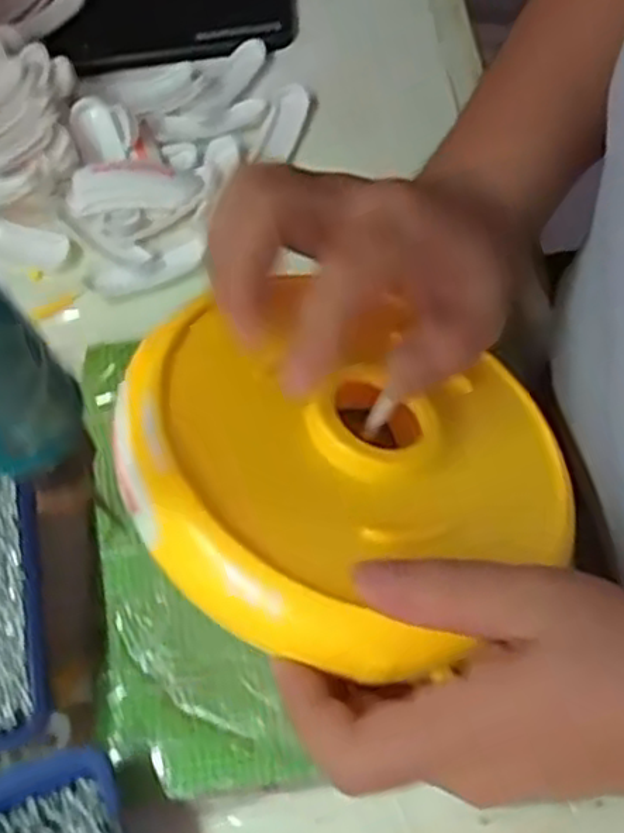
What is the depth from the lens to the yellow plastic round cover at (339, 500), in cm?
32.3
